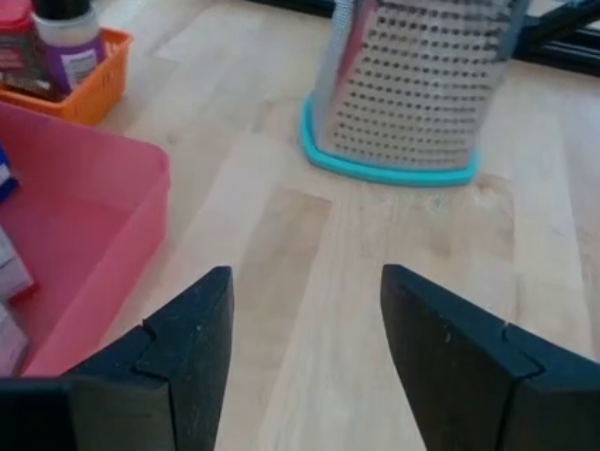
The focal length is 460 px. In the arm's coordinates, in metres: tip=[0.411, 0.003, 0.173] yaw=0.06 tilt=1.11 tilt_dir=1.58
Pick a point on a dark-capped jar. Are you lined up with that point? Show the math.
Dark-capped jar: pixel (62, 19)
Going straight down, the gripper lands: below the image
Gap right in the image ~ -0.153 m
Gap up in the image ~ 0.272 m
Image right, in the arm's axes = (cos(yaw), sin(yaw)) = (cos(0.06), sin(0.06)) = (0.998, 0.060)
Image up, in the arm's axes = (-sin(yaw), cos(yaw)) = (-0.060, 0.998)
Move = gap right * image right + gap up * image up = -0.153 * (0.998, 0.060) + 0.272 * (-0.060, 0.998) = (-0.169, 0.262) m
Target = tip + move = (0.411, 0.003) + (-0.169, 0.262) = (0.242, 0.265) m
Length of the move = sqrt((-0.169)**2 + 0.262**2) = 0.312 m
Lined up (within 0.02 m)? 0.312 >= 0.02, so no
